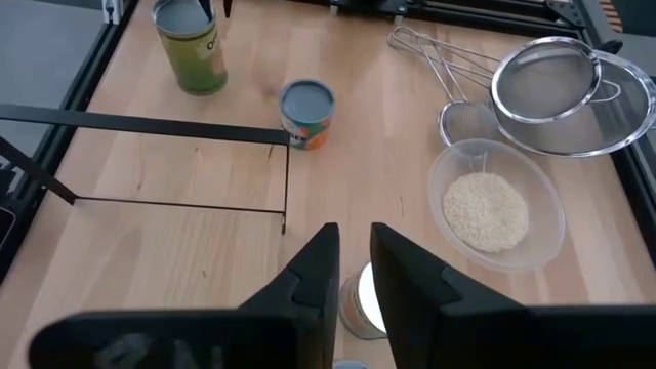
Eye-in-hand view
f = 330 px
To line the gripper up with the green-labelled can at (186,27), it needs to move 16.5 cm left.
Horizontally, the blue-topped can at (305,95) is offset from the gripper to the left.
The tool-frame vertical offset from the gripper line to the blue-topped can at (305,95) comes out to 1.6 cm up.
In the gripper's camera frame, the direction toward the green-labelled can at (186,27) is up.
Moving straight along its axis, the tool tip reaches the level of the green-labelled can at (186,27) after 29.9 cm.
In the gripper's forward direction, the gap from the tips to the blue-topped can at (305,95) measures 30.4 cm.
